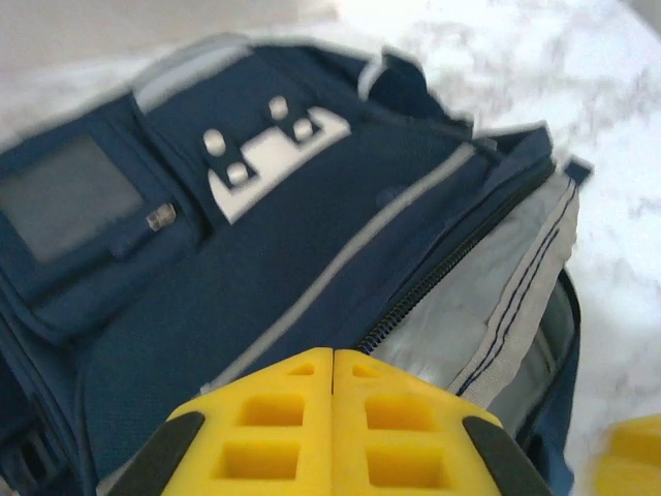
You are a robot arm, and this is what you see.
Which is more close to camera, point column 438, row 394 or point column 307, row 29? -> point column 438, row 394
Compute the depth of point column 489, row 26 in camera coordinates. (in centimetres) -> 48 cm
What is the distance between point column 101, row 233 and point column 489, row 26, measured point to point in centimetres? -> 48 cm
Camera-to-point column 295, row 30 range in centimetres? -> 46 cm
